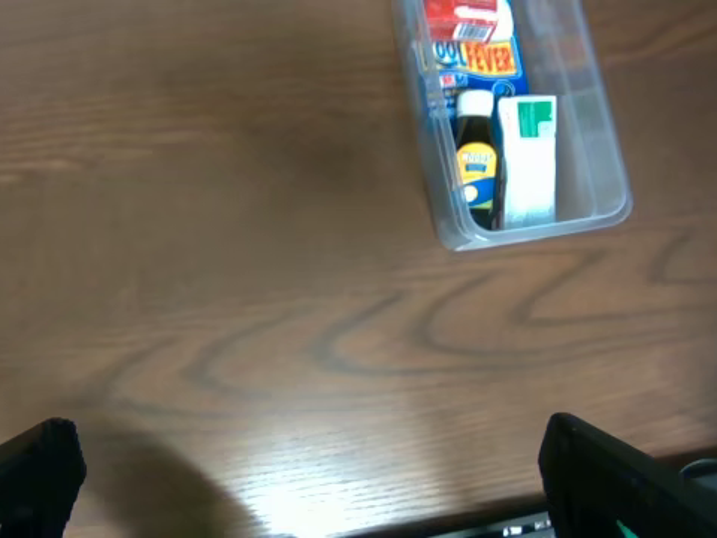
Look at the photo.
Along the tool's pointing axis, how far past the tip is the dark bottle at x=477, y=156? -> approximately 35.8 cm
Report the depth value at the container at x=592, y=203. -> approximately 42.2 cm
Can you see if the dark bottle at x=477, y=156 is left of the fingertips? -> no
Left/right offset of the container at x=592, y=203 with respect to the end effector? -> right by 25.5 cm
